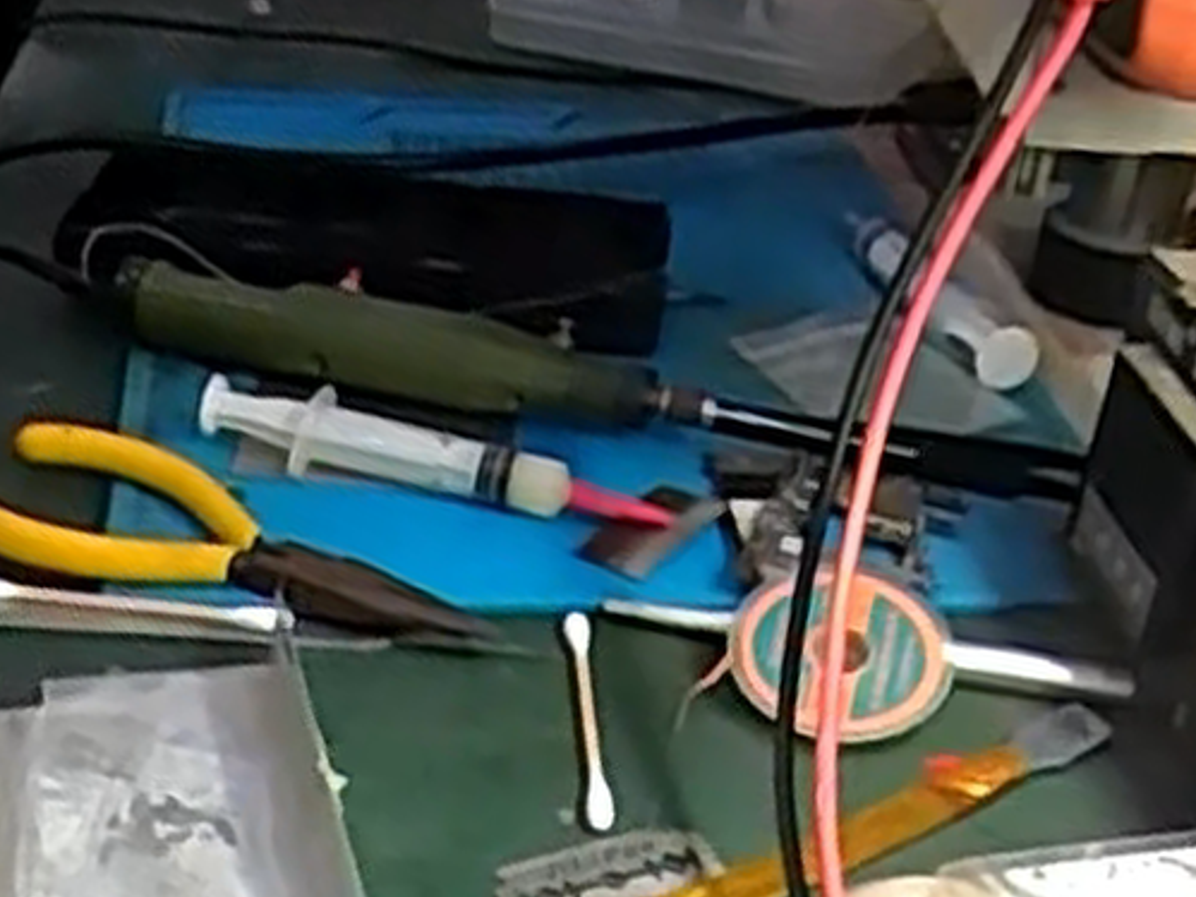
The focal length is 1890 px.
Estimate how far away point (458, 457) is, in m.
0.452
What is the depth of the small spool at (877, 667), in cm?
40.1
